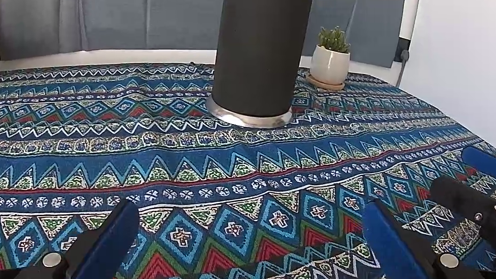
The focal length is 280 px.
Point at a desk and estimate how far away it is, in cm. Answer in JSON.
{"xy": [25, 155], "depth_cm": 19.9}
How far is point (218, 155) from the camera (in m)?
0.263
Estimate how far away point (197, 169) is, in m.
0.238
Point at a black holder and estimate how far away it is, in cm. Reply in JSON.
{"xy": [260, 55], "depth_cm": 29.9}
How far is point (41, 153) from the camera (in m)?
0.208
